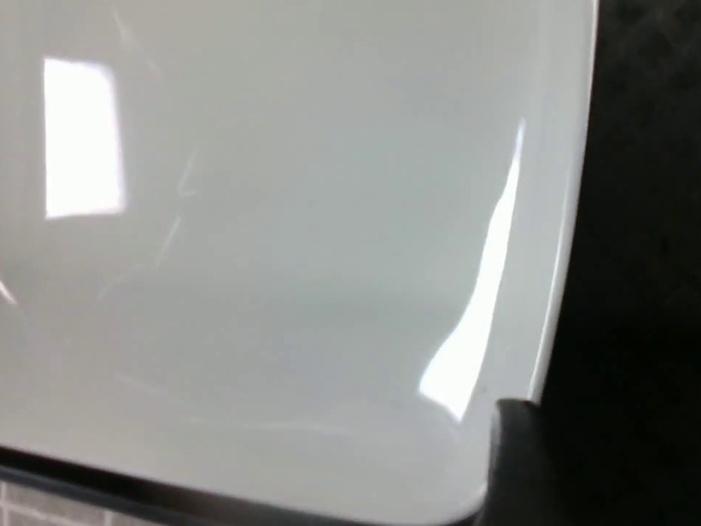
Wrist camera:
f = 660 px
The actual distance between the spot at [656, 123] and the spot at [268, 157] is close to ten centimetres.
In the depth comparison of the spot at [696, 66] and the spot at [266, 147], the closer one is the spot at [696, 66].
The spot at [175, 373] lies at a distance from the spot at [266, 147] of about eight centimetres.
The estimated depth of the spot at [268, 157] from the camera is nineteen centimetres.
In terms of distance to the camera, between the spot at [259, 23] and the spot at [572, 323] the larger belongs to the spot at [259, 23].
Along the camera's viewing axis, the spot at [175, 373] is twenty-two centimetres out.
The z-distance from the camera to the spot at [656, 123] is fifteen centimetres.
